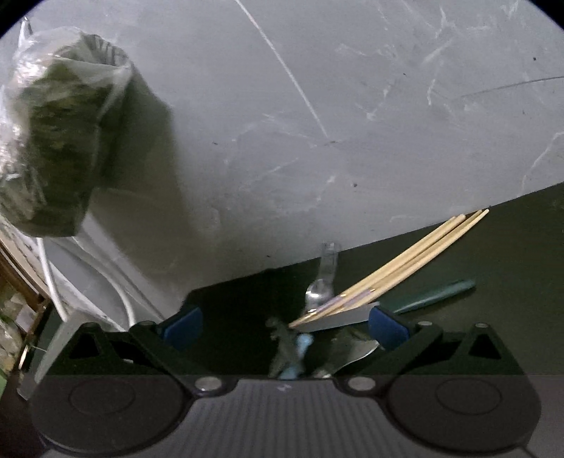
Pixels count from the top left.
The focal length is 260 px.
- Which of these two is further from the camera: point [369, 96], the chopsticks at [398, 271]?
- The chopsticks at [398, 271]
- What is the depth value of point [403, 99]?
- 7.3in
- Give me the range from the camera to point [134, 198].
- 13.3in
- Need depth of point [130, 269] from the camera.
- 19.2in
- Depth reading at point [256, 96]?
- 8.4in
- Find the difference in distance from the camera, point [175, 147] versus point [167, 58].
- 2.9in
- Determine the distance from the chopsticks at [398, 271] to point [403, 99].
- 6.3in
